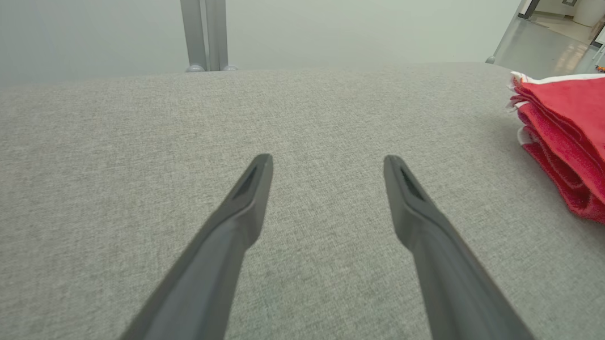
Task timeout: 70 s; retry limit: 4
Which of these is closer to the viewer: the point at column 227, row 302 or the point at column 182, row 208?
The point at column 227, row 302.
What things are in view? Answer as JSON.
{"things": ["gripper fingers", "grey surface", "red cloth", "metal post", "pale panel"]}
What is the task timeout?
The task timeout is 70 s.
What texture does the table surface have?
Fine grey speckled weave
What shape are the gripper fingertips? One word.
Rounded
